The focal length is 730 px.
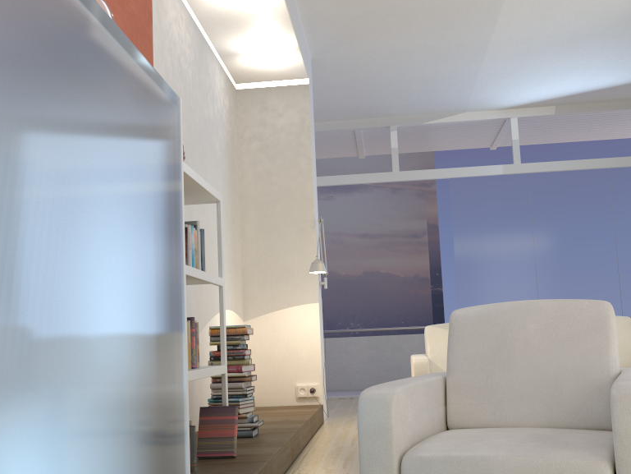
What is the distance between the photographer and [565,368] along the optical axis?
2655 mm

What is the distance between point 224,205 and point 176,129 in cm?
386

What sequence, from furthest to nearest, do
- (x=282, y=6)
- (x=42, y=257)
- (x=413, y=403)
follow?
(x=282, y=6)
(x=413, y=403)
(x=42, y=257)

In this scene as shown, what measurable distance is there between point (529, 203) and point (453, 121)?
4.70 feet

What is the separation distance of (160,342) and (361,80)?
21.1 ft

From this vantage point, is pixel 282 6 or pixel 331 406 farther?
pixel 331 406

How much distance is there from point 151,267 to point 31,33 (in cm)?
79

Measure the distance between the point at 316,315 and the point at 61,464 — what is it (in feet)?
17.5

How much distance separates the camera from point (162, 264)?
2.13 meters

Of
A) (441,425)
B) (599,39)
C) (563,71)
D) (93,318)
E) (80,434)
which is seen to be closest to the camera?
(80,434)

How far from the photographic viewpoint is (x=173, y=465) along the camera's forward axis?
2114mm

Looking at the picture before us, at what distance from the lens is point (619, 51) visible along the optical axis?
760 centimetres

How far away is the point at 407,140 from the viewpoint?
10353 millimetres

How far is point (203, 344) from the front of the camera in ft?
17.1

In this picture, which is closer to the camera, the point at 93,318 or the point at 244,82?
the point at 93,318

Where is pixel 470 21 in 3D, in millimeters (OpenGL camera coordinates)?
(1424, 1972, -6734)

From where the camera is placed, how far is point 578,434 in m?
2.39

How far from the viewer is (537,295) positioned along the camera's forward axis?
29.7 feet

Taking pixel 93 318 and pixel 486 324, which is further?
pixel 486 324

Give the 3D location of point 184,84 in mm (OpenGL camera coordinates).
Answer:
(-922, 1070, -5142)

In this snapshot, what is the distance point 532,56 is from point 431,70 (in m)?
1.05

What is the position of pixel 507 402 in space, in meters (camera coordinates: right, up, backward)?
(0.72, -0.62, -2.70)

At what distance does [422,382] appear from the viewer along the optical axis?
2.63 meters
